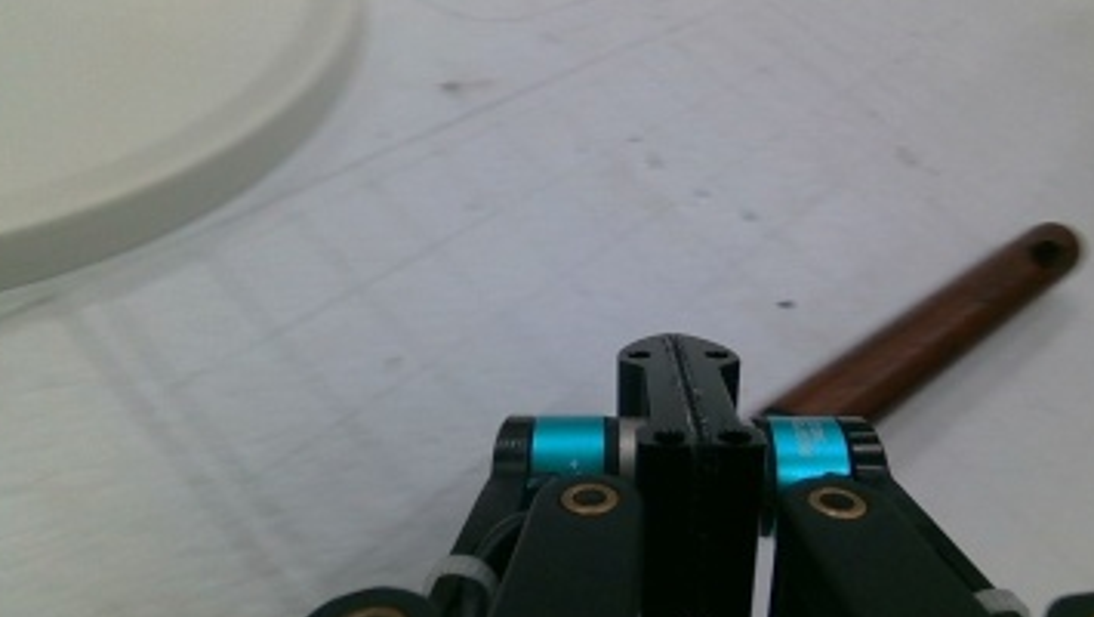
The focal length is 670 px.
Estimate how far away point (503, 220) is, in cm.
16.4
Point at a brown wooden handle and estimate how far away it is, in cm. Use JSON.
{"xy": [876, 374], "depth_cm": 16.1}
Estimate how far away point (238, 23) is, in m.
0.163
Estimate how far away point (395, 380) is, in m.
0.135
